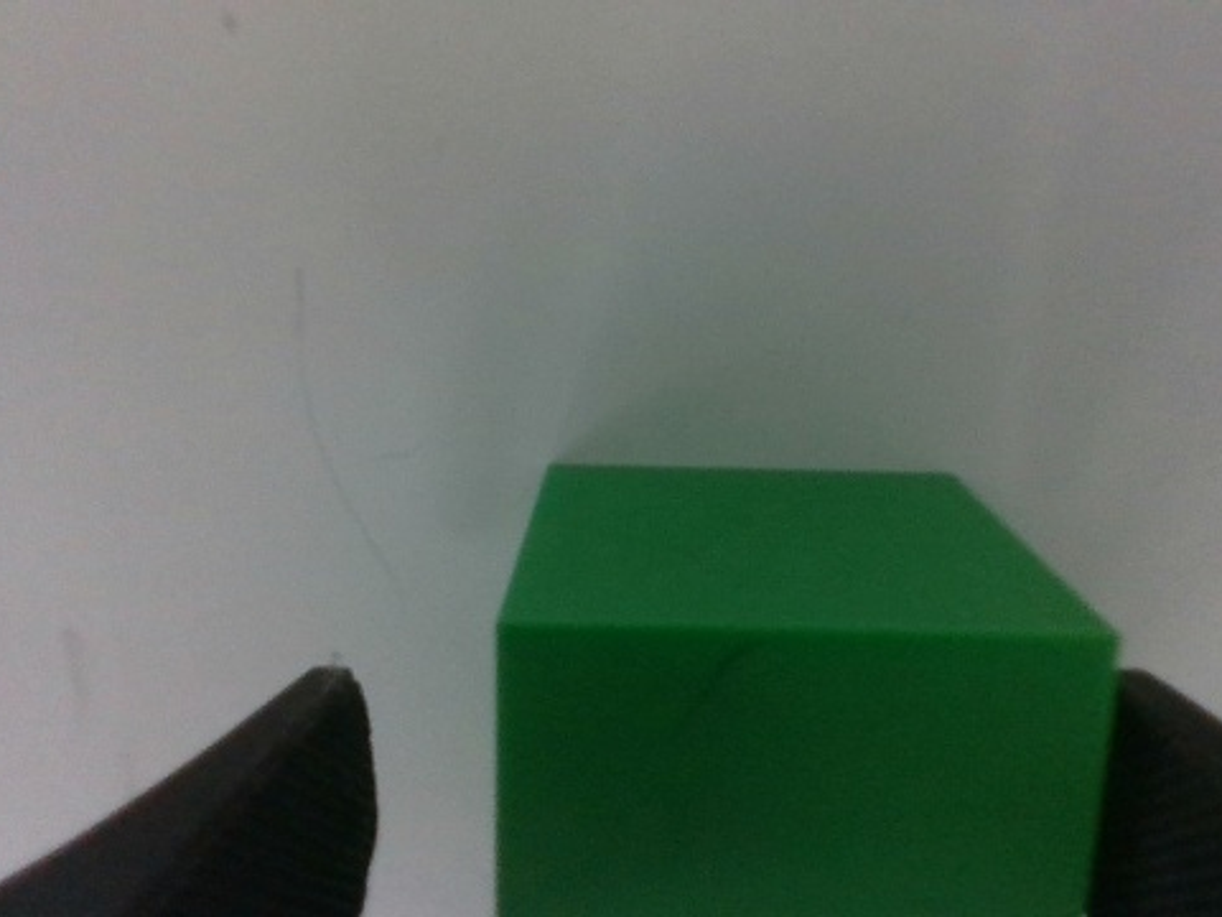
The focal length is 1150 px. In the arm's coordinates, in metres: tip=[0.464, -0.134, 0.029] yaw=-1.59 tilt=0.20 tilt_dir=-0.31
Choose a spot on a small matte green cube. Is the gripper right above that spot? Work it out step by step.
Small matte green cube: pixel (800, 689)
Where the gripper would land: (713, 775)
Gap right in the picture ~ 0.005 m
Gap up in the picture ~ 0.017 m
Picture right, in the arm's axes = (cos(yaw), sin(yaw)) = (cos(-1.59), sin(-1.59)) = (-0.019, -1.000)
Picture up, in the arm's axes = (-sin(yaw), cos(yaw)) = (1.000, -0.019)
Move = gap right * picture right + gap up * picture up = 0.005 * (-0.019, -1.000) + 0.017 * (1.000, -0.019) = (0.017, -0.005) m
Goal = tip + move = (0.464, -0.134) + (0.017, -0.005) = (0.481, -0.139) m
Distance to move = sqrt(0.017**2 + (-0.005)**2) = 0.018 m
Lined up (within 0.02 m)? 0.018 < 0.02, so yes
